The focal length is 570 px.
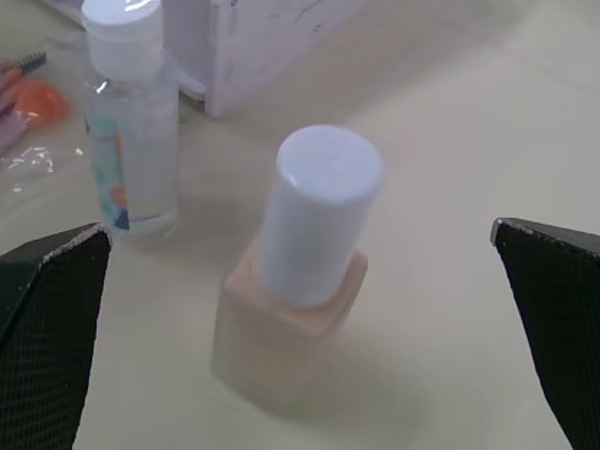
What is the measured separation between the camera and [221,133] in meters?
0.264

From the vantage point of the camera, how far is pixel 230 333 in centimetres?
17.1

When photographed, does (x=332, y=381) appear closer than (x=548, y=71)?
Yes

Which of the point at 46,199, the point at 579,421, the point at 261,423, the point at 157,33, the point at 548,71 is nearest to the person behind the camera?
the point at 579,421

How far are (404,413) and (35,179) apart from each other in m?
0.172

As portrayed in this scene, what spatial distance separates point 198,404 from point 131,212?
2.88 inches

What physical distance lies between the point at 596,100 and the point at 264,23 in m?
0.191

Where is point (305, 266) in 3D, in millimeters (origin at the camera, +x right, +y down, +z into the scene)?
(1, 9, 133)

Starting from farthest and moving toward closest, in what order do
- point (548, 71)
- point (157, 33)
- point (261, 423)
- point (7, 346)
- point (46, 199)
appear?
point (548, 71) > point (46, 199) > point (261, 423) > point (157, 33) > point (7, 346)

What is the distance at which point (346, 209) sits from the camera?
0.121 m

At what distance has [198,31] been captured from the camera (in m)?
0.242

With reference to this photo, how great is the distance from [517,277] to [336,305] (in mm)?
58

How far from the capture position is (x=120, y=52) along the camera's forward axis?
0.154 metres

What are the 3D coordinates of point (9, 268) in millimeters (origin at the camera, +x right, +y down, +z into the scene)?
(-37, 6, 70)

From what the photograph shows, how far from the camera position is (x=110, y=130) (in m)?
0.174

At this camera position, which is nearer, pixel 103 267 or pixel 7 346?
pixel 7 346

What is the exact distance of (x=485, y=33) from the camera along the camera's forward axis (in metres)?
0.343

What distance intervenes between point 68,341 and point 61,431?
0.012 metres

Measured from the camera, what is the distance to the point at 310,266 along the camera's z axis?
133mm

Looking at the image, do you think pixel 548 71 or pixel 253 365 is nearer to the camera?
pixel 253 365

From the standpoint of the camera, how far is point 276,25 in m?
0.265

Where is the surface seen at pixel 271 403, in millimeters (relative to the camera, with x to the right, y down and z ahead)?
(-10, 60, 195)
